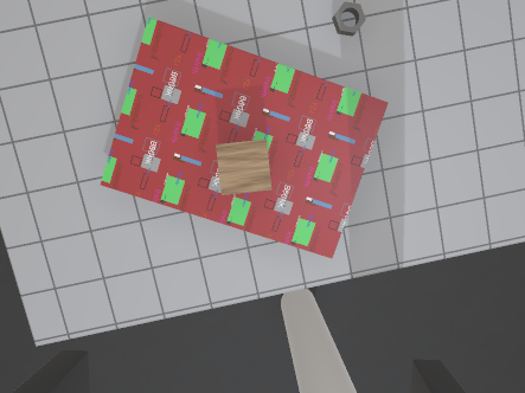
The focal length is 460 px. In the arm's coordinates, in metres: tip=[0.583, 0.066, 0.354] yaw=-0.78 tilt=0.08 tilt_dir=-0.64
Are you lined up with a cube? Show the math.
Cube: pixel (243, 167)
Going straight down, the gripper lands at: (246, 227)
Gap right in the image ~ -0.003 m
Gap up in the image ~ 0.057 m
Image right, in the arm's axes = (cos(yaw), sin(yaw)) = (cos(-0.78), sin(-0.78)) = (0.711, -0.703)
Image up, in the arm's axes = (-sin(yaw), cos(yaw)) = (0.703, 0.711)
Move = gap right * image right + gap up * image up = -0.003 * (0.711, -0.703) + 0.057 * (0.703, 0.711) = (0.038, 0.043) m
New position = tip + move = (0.583, 0.066) + (0.038, 0.043) = (0.621, 0.109) m
Distance to move = sqrt(0.038**2 + 0.043**2) = 0.057 m
Lined up (within 0.02 m)? 0.057 >= 0.02, so no
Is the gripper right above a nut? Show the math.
Nut: pixel (352, 10)
Going straight down, the gripper lands at: (246, 227)
Gap right in the image ~ 0.097 m
Gap up in the image ~ 0.202 m
Image right, in the arm's axes = (cos(yaw), sin(yaw)) = (cos(-0.78), sin(-0.78)) = (0.711, -0.703)
Image up, in the arm's axes = (-sin(yaw), cos(yaw)) = (0.703, 0.711)
Move = gap right * image right + gap up * image up = 0.097 * (0.711, -0.703) + 0.202 * (0.703, 0.711) = (0.211, 0.075) m
New position = tip + move = (0.583, 0.066) + (0.211, 0.075) = (0.794, 0.141) m
Distance to move = sqrt(0.211**2 + 0.075**2) = 0.224 m
Lined up (within 0.02 m)? 0.224 >= 0.02, so no
